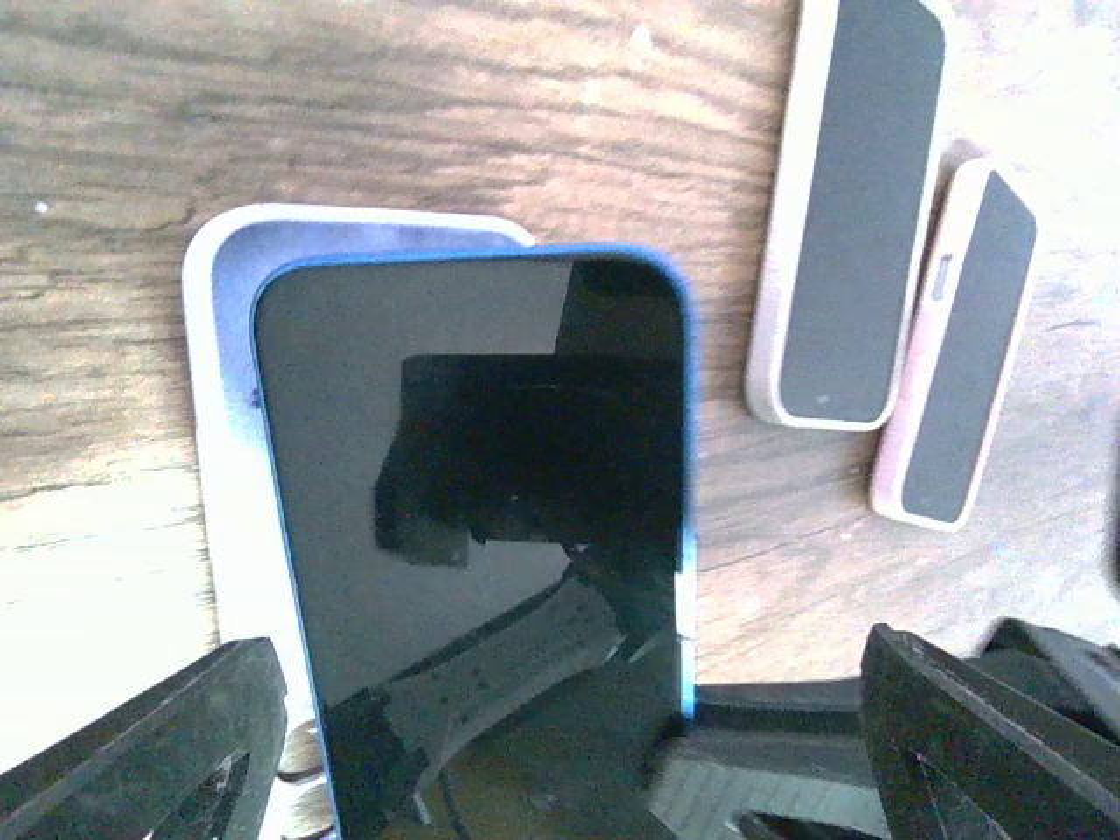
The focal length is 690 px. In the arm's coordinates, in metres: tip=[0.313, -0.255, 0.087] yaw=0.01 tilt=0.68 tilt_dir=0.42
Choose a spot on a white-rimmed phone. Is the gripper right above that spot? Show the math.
White-rimmed phone: pixel (935, 445)
Where the gripper would land: (502, 626)
Gap right in the picture ≈ 0.235 m
Gap up in the picture ≈ -0.010 m (measured parallel to the ground, though from here the point appears above the landing spot)
Picture right, in the arm's axes = (cos(yaw), sin(yaw)) = (cos(0.01), sin(0.01)) = (1.000, 0.010)
Picture up, in the arm's axes = (-sin(yaw), cos(yaw)) = (-0.010, 1.000)
Move = gap right × picture right + gap up × picture up = 0.235 × (1.000, 0.010) + (-0.010) × (-0.010, 1.000) = (0.235, -0.008) m
Target = tip + move = (0.313, -0.255) + (0.235, -0.008) = (0.548, -0.263) m
Length of the move = √(0.235² + (-0.008)²) = 0.235 m
Lined up (within 0.02 m)? 0.235 ≥ 0.02, so no
